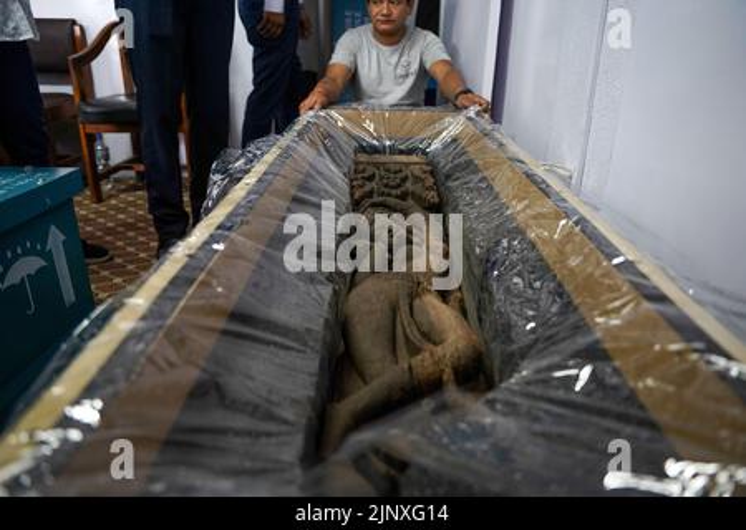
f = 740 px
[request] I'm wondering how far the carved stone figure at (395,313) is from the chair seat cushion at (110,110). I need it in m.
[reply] 2.61
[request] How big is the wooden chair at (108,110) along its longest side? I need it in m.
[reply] 0.90
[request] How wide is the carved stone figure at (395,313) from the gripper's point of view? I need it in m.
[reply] 0.33
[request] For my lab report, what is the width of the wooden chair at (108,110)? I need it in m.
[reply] 0.58
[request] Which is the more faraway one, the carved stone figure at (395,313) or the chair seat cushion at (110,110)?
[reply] chair seat cushion
